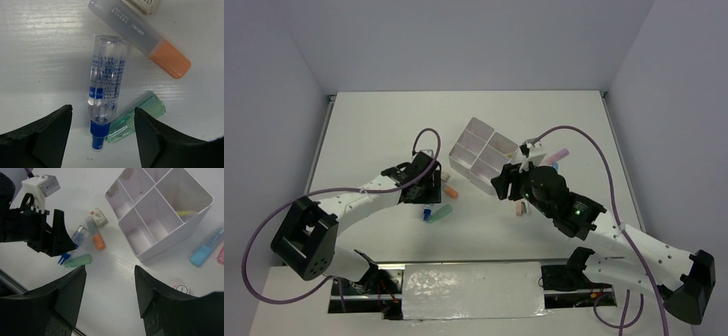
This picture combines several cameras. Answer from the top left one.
Input: On which side, left or right, of the fingers is the green highlighter at pixel (125, 125)?
Output: Right
Input: Report fingertip-to-orange highlighter at pixel (148, 39) range.
Output: Approx. 8 cm
Input: How far does the TCP still need to travel forward to reach the level of the green highlighter at pixel (125, 125)?
Output: Approx. 1 cm
Input: Is 5.2 cm more than the distance from the fingertips to the blue-capped tube at pixel (106, 83)? Write 1 for yes and 0 for no.
Output: 1
